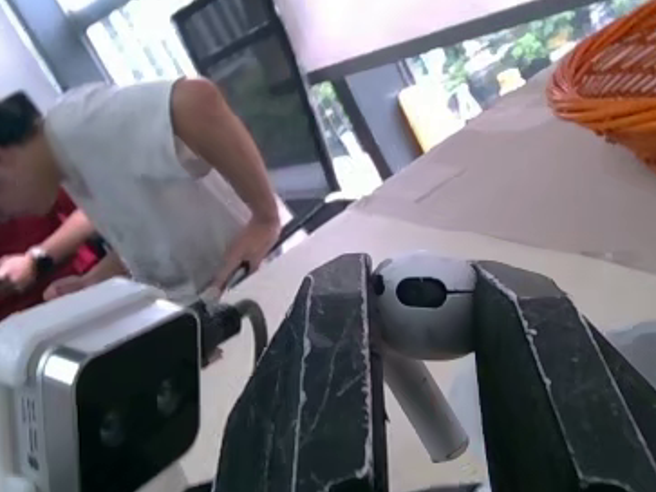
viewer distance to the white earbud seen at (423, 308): 4 in.
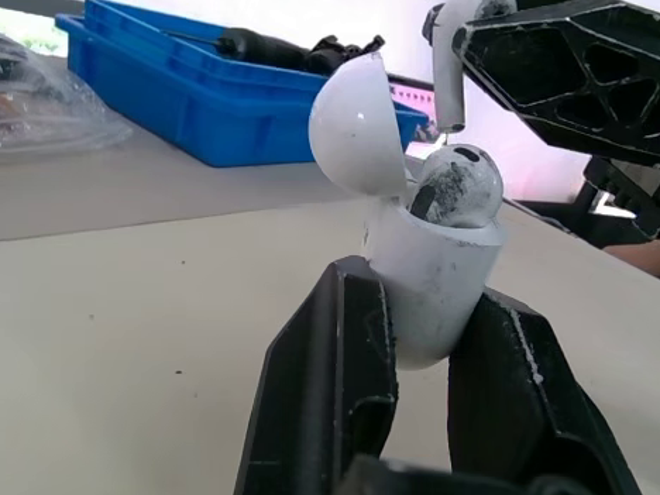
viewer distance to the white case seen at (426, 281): 3 in.
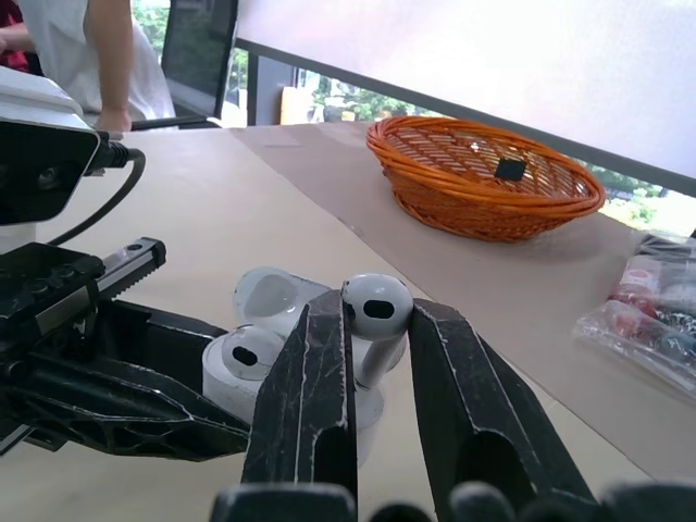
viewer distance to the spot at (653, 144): 26 in.
